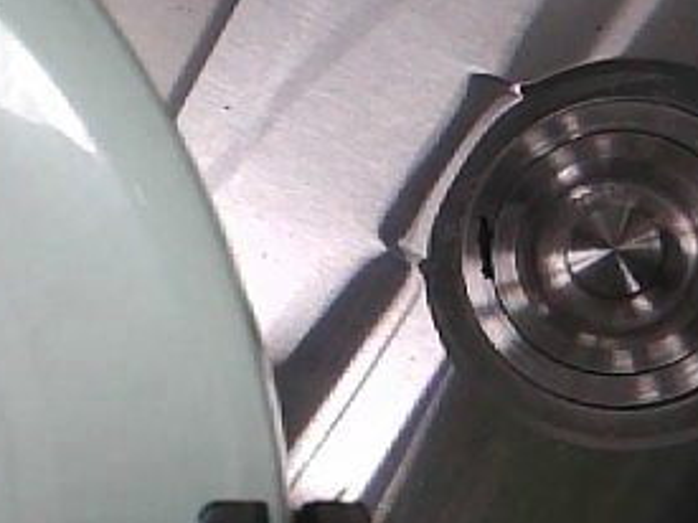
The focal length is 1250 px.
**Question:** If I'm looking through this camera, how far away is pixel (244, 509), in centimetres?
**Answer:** 11.2

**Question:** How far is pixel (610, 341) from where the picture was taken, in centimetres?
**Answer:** 41.7

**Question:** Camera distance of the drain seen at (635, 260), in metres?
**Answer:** 0.422

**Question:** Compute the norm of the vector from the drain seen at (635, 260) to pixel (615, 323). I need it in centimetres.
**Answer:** 2.3

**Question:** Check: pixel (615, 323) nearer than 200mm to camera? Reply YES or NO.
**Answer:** NO.

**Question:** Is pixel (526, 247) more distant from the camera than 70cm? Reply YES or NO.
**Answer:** NO.

